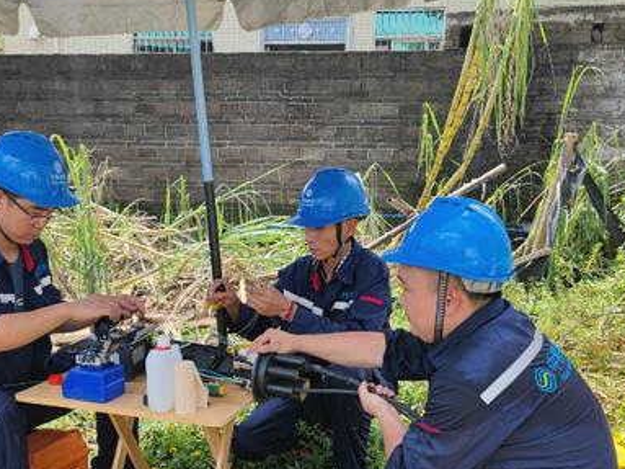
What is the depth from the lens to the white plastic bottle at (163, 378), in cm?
280.1
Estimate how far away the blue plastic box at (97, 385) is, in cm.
290.0
